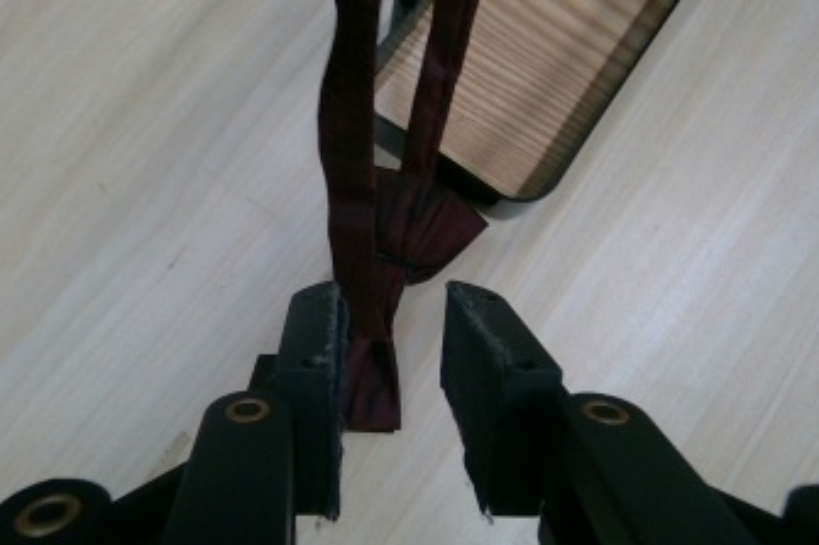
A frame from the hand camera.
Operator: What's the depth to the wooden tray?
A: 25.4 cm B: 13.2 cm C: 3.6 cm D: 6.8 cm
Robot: A: 25.4 cm
